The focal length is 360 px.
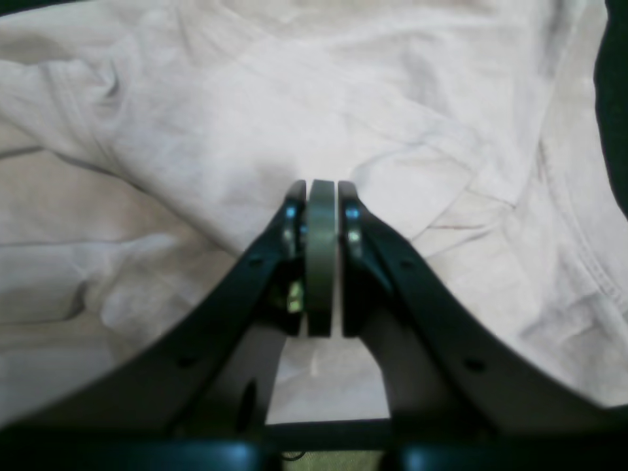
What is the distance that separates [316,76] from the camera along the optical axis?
0.571ft

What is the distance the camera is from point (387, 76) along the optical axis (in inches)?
6.79

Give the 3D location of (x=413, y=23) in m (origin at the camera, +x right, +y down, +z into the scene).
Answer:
(0.049, -0.104, 0.173)

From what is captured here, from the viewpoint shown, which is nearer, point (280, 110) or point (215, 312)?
point (215, 312)

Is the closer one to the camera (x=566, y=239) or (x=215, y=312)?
(x=215, y=312)

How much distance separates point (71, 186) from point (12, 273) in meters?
0.052

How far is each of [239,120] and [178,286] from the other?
0.084 meters

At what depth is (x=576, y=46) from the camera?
0.568ft

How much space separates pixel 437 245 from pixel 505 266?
0.121 feet

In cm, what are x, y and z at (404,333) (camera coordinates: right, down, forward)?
(1.8, 2.0, 7.0)

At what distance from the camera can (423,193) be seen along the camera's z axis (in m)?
0.153

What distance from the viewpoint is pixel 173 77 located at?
0.564ft

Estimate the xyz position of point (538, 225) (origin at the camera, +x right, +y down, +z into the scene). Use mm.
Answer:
(110, -5, 171)

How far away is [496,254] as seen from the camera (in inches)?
6.74

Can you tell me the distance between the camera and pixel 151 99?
0.169 meters

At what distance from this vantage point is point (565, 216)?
17.1 cm

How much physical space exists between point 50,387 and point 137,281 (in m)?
0.076

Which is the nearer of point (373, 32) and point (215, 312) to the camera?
point (215, 312)

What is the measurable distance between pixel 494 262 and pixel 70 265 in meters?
0.207

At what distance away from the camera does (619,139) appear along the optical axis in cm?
17.5

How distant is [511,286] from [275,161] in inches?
5.05
